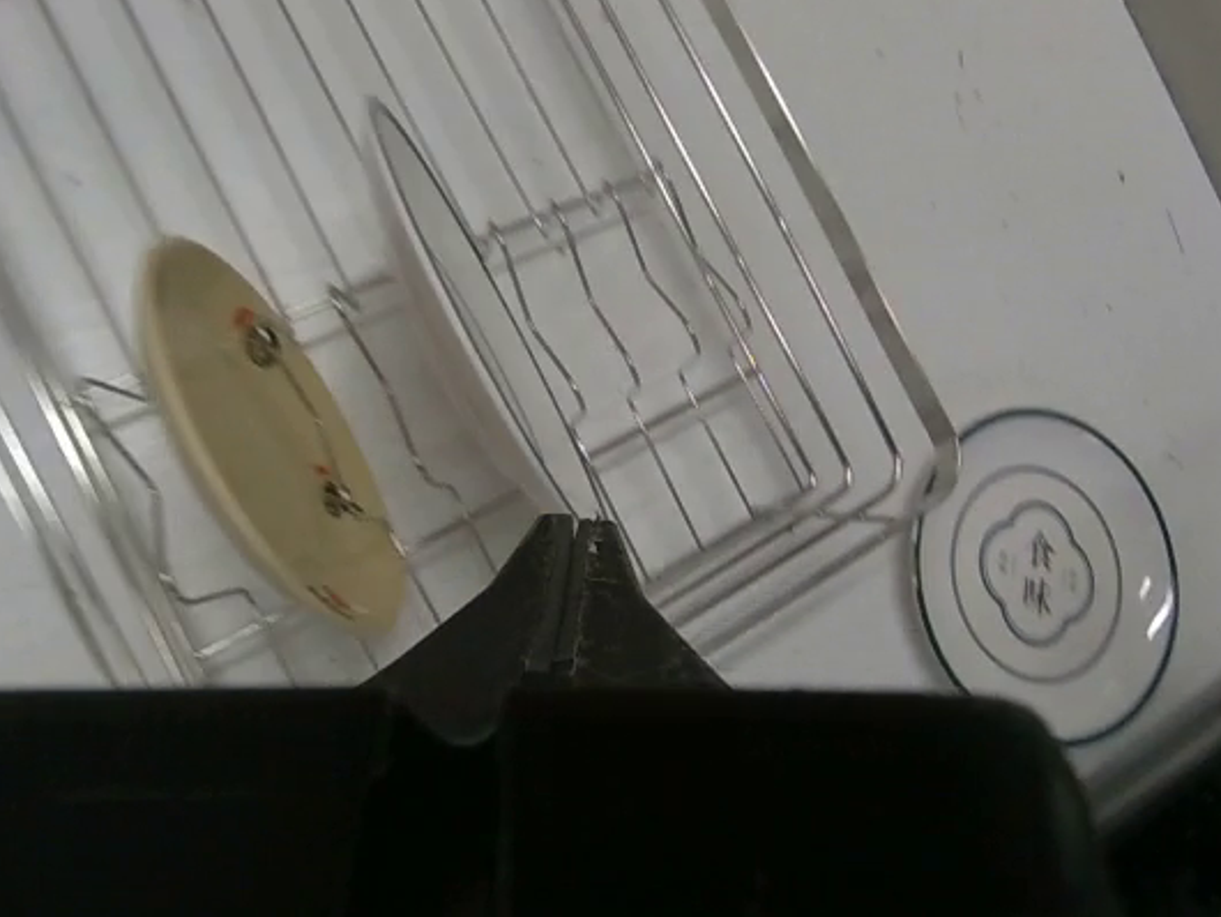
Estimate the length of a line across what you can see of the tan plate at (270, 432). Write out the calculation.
Physical size ≈ 14.2 cm
Edge pixels: (152, 250), (378, 633)
Size in the image = √((378 − 152)² + (633 − 250)²) = 445 px
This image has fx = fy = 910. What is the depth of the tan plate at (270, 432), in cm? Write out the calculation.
Depth = focal length × physical size ÷ size in the image = 910 × 14.2 ÷ 445 = 29.0 cm
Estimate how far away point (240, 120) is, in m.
0.407
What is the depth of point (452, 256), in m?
0.428
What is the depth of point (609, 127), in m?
0.469
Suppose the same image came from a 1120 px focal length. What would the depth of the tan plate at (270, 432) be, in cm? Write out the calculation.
Depth = focal length × physical size ÷ size in the image = 1120 × 14.2 ÷ 445 = 35.7 cm
